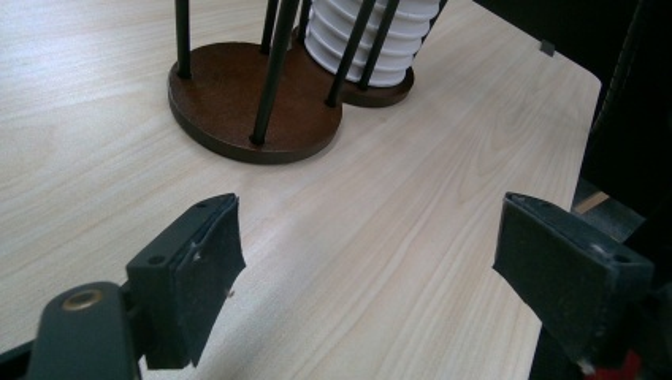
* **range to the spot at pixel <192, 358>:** 7.1 centimeters
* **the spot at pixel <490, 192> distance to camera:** 24.8 centimeters
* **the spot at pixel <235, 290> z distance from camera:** 14.9 centimeters
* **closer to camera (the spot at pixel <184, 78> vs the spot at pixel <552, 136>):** The spot at pixel <184, 78>
